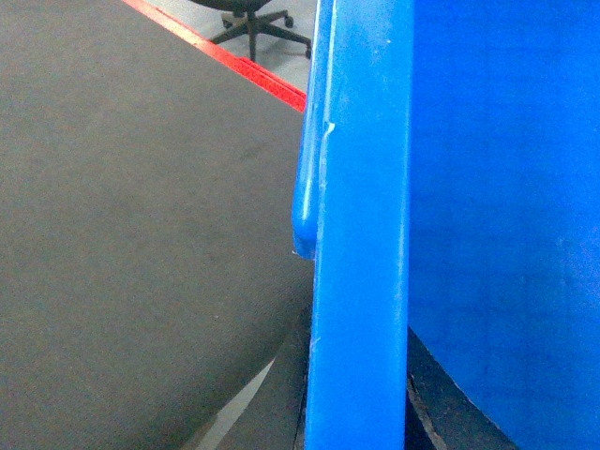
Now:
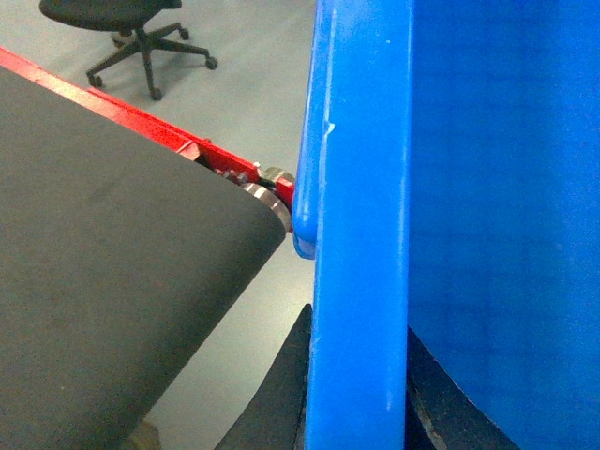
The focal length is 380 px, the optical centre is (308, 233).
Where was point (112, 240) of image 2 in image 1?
[262, 195]
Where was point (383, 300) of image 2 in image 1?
moved
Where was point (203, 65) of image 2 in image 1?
[303, 54]
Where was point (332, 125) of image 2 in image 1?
moved
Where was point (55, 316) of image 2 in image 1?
[213, 252]
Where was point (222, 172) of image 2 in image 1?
hidden
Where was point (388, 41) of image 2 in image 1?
moved
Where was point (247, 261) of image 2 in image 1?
hidden
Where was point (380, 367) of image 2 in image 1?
moved
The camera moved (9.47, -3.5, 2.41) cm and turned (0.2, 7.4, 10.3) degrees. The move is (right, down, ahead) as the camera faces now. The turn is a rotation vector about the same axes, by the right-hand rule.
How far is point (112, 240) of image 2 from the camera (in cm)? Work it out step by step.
Match in image 1: (262, 195)
Lens distortion: small
Corrected for the turn = (262, 195) rotated by (-0.2, -7.4, -10.3) degrees = (205, 209)
Shift in x = 205 - 112 = 93 px
Pixels from centre = 205 - 308 = -103 px
Depth = (focal length × move right - pixels from centre × move ahead) / shift = (380 × 9.47 - (-103) × 2.41) / 93 = (3598.6 - (-248.23)) / 93 = 3846.83 / 93 = 41.4 cm
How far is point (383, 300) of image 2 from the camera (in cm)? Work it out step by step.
Match in image 1: it moved, so can't triangulate
Depth by eye ≈ 6.2 cm
